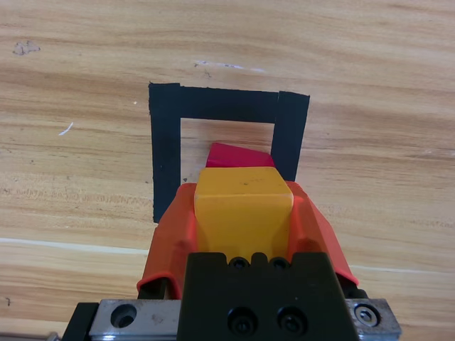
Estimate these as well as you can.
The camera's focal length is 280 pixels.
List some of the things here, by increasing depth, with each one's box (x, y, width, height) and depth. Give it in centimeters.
- red block: [205, 143, 69, 25]; 17.9 cm
- black tape: [149, 83, 160, 139]; 18.1 cm

